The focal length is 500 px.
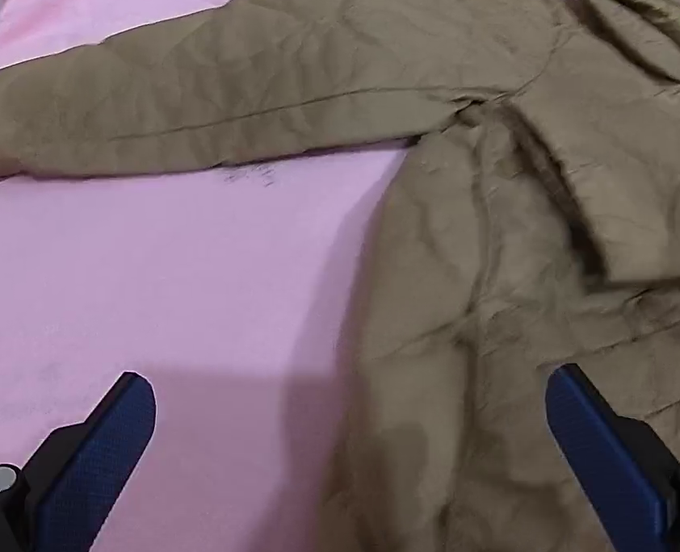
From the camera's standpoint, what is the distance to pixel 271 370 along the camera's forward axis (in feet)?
0.62

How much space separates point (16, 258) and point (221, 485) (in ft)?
0.49

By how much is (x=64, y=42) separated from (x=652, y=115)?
0.44m

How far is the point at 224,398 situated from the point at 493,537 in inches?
4.21

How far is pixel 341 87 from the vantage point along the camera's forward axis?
0.26 metres

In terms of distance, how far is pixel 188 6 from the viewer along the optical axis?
318 mm

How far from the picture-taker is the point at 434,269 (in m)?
0.19

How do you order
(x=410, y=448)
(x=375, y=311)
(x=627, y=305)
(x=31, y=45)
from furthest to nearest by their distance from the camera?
(x=31, y=45) > (x=627, y=305) > (x=375, y=311) > (x=410, y=448)

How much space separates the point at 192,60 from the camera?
10.99 inches

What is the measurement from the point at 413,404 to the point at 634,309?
0.12 m

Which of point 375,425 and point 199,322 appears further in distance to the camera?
point 199,322

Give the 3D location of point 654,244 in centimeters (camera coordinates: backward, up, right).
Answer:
(-17.7, 1.0, 13.0)

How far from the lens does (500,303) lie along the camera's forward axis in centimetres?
18.8

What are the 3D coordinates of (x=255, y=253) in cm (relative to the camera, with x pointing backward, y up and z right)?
(-22.2, 1.0, -3.8)

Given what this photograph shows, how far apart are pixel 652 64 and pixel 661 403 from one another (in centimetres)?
29.9

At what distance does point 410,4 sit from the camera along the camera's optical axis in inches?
11.83

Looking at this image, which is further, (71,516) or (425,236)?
(425,236)

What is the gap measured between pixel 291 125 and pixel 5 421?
203mm

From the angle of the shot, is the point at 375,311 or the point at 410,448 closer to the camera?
the point at 410,448

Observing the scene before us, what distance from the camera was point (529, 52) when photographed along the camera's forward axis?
0.32 meters

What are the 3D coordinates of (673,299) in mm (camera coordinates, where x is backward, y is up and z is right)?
(-197, -15, 157)

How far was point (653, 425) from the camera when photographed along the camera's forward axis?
0.16 m

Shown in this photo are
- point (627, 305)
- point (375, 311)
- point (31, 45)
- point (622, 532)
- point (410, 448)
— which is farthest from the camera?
point (31, 45)
